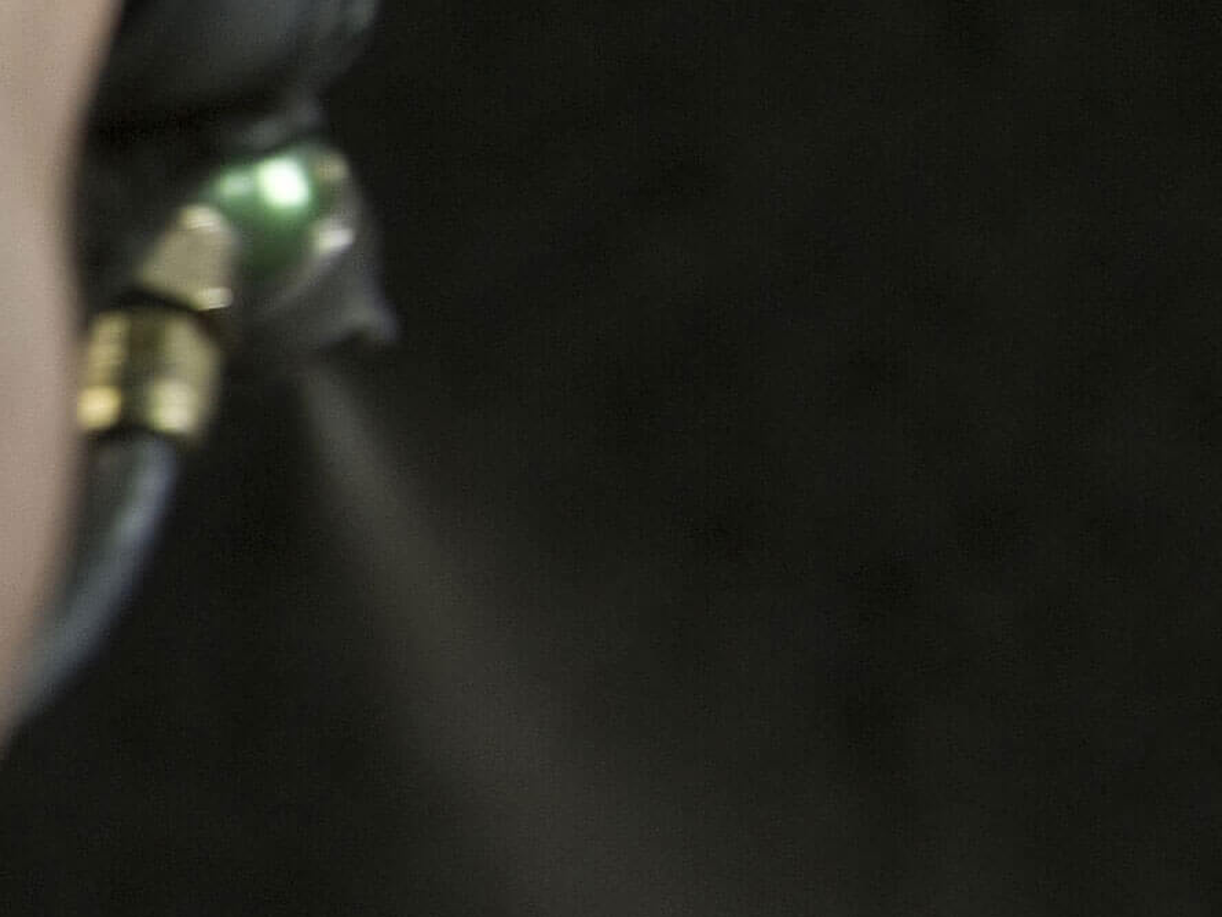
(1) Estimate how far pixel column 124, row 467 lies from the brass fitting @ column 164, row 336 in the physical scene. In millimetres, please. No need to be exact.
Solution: 24
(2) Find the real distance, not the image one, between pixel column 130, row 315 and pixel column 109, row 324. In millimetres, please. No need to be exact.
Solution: 20
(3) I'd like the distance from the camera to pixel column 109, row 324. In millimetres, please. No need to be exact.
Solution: 667
